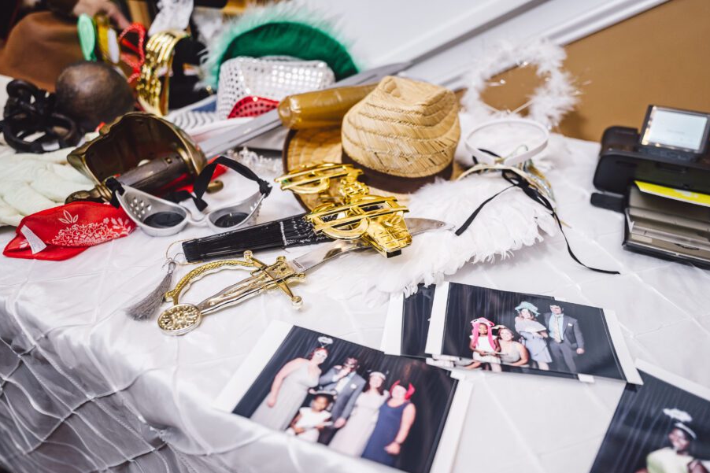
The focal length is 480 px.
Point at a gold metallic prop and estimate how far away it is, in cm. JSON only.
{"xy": [261, 278], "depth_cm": 40.7}
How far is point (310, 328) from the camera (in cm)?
38.2
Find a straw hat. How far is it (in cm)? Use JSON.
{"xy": [387, 138], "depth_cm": 45.5}
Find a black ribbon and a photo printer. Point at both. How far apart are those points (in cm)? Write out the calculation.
Black ribbon: at (535, 197), depth ≈ 46.4 cm
Photo printer: at (673, 188), depth ≈ 49.2 cm
Offset in the image plane ≈ 15.2 cm
Depth offset = 49.2 - 46.4 = 2.8 cm
Distance = sqrt(offset in the image plane^2 + depth offset^2) = sqrt(15.2^2 + 2.8^2) = 15.5 cm
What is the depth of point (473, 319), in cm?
39.1
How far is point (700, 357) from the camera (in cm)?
36.7
